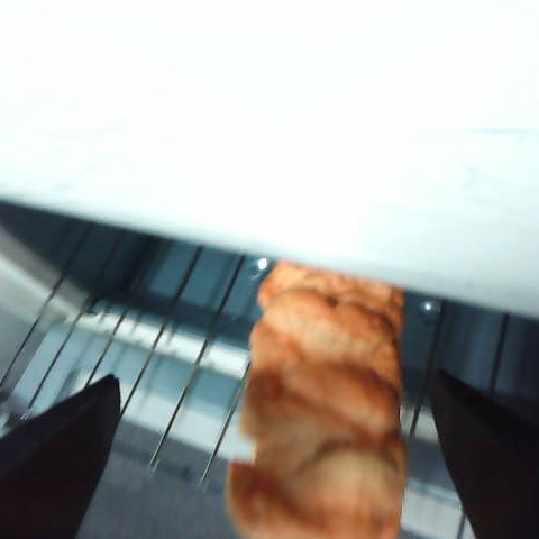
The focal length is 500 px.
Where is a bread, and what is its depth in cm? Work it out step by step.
Pixel: (323, 414)
Edges: (242, 396), (399, 419)
Span in pixels = √((399 − 242)² + (419 − 396)²) = 159 px
True span ≈ 4.9 cm
Depth = focal length × true span ÷ span in pixels = 500 × 4.9 ÷ 159 = 15.4 cm
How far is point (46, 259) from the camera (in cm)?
25.4
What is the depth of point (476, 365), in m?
0.255
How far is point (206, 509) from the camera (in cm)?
26.5
